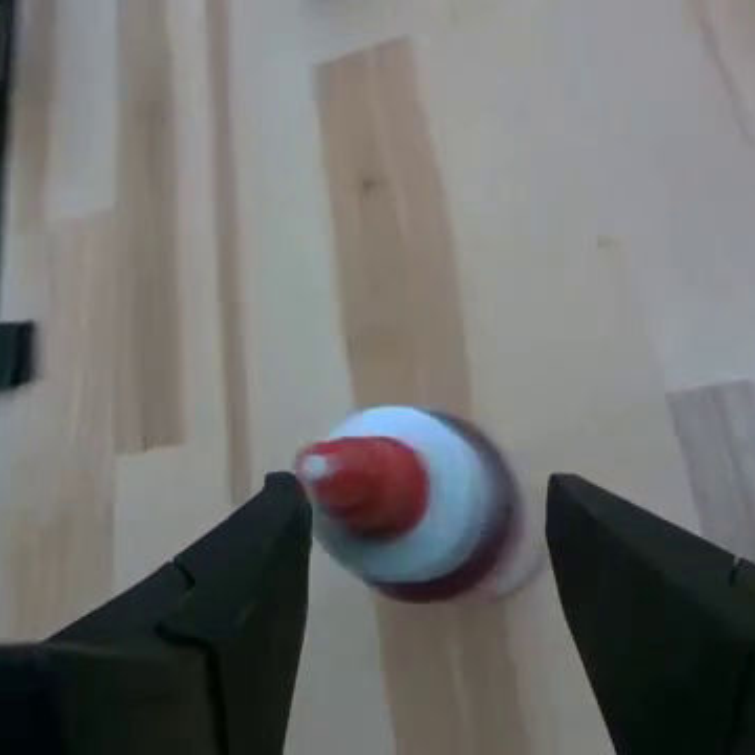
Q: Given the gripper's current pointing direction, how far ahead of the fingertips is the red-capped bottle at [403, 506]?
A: About 0.7 cm, forward only.
